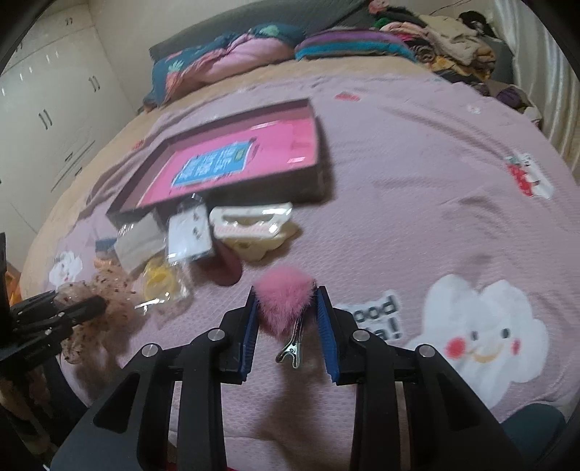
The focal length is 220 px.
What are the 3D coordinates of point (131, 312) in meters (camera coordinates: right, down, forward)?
(-0.145, 0.069, 0.160)

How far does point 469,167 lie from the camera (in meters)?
0.19

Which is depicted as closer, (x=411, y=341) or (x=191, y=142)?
(x=411, y=341)

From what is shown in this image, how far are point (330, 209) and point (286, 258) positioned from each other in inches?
2.40

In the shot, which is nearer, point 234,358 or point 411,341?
point 234,358

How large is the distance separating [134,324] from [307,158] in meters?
0.27

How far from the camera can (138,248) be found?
0.672 ft

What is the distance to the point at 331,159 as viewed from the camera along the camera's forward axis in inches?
9.82

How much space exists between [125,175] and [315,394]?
0.55 m

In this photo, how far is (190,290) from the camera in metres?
0.18

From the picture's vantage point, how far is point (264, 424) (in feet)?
0.35

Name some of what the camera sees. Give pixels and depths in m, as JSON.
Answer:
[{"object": "fluffy pink hair clip", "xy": [283, 301], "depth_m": 0.109}, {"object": "lilac bedspread", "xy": [417, 203], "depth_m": 0.175}]

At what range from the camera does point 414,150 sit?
0.23 meters

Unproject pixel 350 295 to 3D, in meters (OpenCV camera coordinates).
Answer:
(0.044, 0.040, 0.149)

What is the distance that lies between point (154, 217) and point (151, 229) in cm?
1.4

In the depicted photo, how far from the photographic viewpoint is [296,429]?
103 millimetres

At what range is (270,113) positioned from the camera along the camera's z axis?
13.76 inches
